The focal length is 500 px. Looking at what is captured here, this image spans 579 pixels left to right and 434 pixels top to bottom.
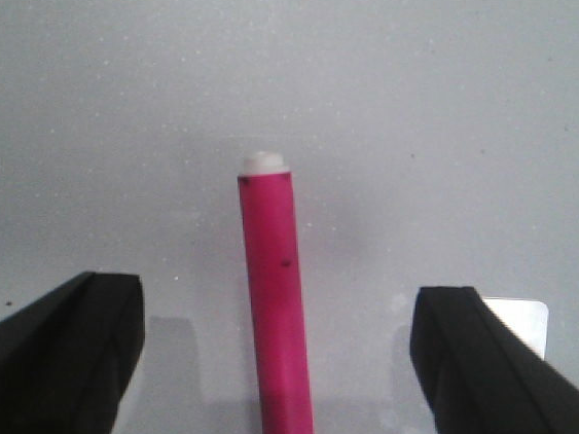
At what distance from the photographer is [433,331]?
9.7cm

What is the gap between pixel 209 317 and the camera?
0.162 m

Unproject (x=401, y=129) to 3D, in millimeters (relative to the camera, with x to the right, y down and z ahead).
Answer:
(35, -27, 156)

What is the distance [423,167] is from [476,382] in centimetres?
8.9

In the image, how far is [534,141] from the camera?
157 mm

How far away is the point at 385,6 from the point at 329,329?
0.102 meters

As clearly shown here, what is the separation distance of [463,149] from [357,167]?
3.3 cm

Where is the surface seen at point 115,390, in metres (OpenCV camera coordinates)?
(-0.030, 0.030, 0.089)

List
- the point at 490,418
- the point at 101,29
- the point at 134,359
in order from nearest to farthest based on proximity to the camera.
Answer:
the point at 490,418, the point at 134,359, the point at 101,29

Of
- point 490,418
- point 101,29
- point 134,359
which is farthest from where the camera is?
point 101,29

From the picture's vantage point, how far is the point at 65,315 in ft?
0.297

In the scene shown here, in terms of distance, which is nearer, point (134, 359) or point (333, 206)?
point (134, 359)

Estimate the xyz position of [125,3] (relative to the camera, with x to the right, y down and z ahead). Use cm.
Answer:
(-5.0, -6.5, 15.2)

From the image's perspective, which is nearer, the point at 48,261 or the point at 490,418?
the point at 490,418

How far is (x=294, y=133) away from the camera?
0.156 metres

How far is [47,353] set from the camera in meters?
0.082

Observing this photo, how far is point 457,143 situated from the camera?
157 millimetres

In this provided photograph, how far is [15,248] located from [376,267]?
4.48 inches

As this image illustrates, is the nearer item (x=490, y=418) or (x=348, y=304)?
(x=490, y=418)

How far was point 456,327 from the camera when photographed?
0.094 m

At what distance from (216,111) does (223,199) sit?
2.7cm

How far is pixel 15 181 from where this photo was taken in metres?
0.157

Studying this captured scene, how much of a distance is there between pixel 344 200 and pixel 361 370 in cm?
5.5
